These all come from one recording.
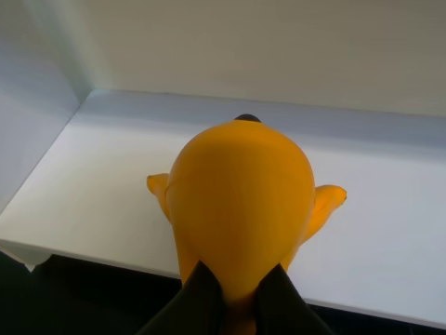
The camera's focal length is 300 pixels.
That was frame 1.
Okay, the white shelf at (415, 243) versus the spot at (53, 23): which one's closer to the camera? the white shelf at (415, 243)
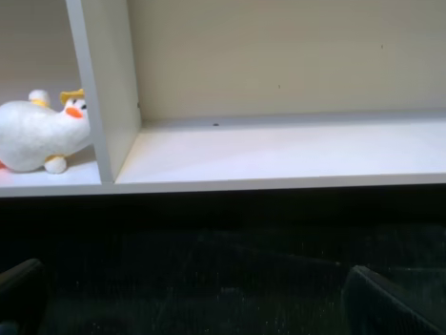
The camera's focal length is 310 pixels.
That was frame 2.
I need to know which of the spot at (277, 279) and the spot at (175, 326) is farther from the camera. the spot at (277, 279)
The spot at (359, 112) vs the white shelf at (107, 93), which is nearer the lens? the white shelf at (107, 93)
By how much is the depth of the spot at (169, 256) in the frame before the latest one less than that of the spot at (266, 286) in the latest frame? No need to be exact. 0.08 meters
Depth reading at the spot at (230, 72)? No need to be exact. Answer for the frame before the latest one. ~0.31 meters
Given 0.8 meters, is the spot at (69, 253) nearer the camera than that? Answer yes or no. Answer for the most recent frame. yes
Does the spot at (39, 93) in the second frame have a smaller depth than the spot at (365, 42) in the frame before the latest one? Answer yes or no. no
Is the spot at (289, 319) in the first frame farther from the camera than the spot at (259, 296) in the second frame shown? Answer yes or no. no
